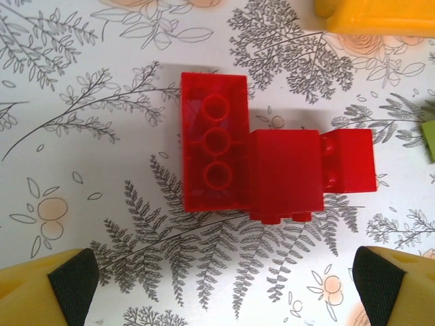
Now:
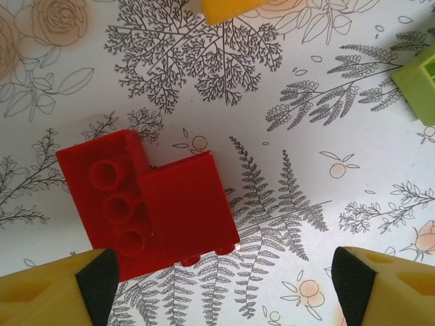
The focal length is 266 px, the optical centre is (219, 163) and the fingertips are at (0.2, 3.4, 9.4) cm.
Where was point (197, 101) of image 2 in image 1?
[285, 89]
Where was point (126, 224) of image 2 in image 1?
[219, 157]
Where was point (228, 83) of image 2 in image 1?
[311, 86]
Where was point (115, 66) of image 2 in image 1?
[231, 38]
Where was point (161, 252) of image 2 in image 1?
[241, 196]
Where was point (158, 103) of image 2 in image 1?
[255, 79]
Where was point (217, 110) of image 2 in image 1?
[298, 102]
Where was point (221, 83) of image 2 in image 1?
[306, 84]
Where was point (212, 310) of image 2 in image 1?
[243, 283]
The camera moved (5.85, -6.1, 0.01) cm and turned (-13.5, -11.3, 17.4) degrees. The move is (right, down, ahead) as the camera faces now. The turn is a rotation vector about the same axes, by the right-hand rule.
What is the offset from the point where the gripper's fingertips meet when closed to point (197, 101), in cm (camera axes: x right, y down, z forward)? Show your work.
Match in image 1: (285, 89)
Lens distortion: small
Without the rotation = (285, 89) rotated by (13.5, 11.3, -17.4) degrees = (314, -21)
Shift in y = -21 − 101 = -122 px
Pixels from centre = -21 − 163 = -184 px
Depth = (focal length × move down − pixels from centre × move ahead) ÷ shift = (266 × (-6.1) − (-184) × 0.01) ÷ (-122) = (-1622.6 − (-1.84)) ÷ (-122) = -1620.76 ÷ (-122) = 13.3 cm
Right of the camera = (x − centre x) × depth ÷ focal length = (197 − 219) × 13.3 ÷ 266 = -1.1 cm
Down from the camera = (y − centre y) × depth ÷ focal length = (101 − 163) × 13.3 ÷ 266 = -3.1 cm
From the fingertips = (right, down, depth) − fingertips = (-1.1, -3.1, 13.3) − (0.2, 3.4, 9.4) = (-1.3, -6.5, 3.9) cm
Between the fingers? no
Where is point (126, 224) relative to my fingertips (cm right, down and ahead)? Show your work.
Match in image 1: (219, 157)
Lens distortion: small
Without the rotation = (219, 157) rotated by (13.5, 11.3, -17.4) degrees = (261, 85)
Shift in y = 85 − 224 = -139 px
Pixels from centre = 85 − 163 = -78 px
Depth = (focal length × move down − pixels from centre × move ahead) ÷ shift = (266 × (-6.1) − (-78) × 0.01) ÷ (-139) = (-1622.6 − (-0.78)) ÷ (-139) = -1621.82 ÷ (-139) = 11.7 cm
Right of the camera = (x − centre x) × depth ÷ focal length = (126 − 219) × 11.7 ÷ 266 = -4.1 cm
Down from the camera = (y − centre y) × depth ÷ focal length = (224 − 163) × 11.7 ÷ 266 = 2.7 cm
From the fingertips = (right, down, depth) − fingertips = (-4.1, 2.7, 11.7) − (0.2, 3.4, 9.4) = (-4.3, -0.7, 2.3) cm
Between the fingers? no
